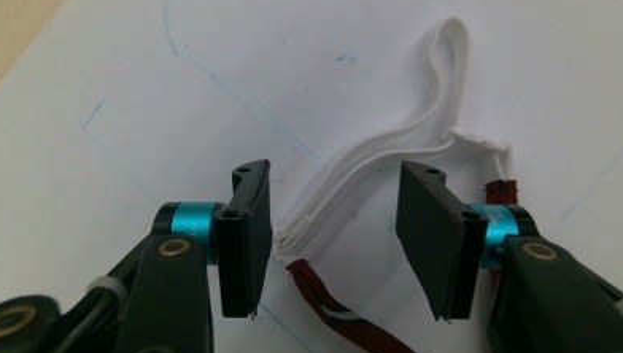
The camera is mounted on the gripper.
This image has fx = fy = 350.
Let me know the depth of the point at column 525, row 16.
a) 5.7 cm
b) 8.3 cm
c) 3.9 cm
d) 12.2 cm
d
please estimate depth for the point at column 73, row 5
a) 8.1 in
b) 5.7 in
b
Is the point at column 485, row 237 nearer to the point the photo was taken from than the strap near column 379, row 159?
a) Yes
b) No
a
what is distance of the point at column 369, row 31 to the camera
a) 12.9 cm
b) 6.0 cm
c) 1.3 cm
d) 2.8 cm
a
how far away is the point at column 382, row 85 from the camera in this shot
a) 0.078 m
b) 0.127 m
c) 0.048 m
b
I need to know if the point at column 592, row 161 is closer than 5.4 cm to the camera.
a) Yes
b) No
b
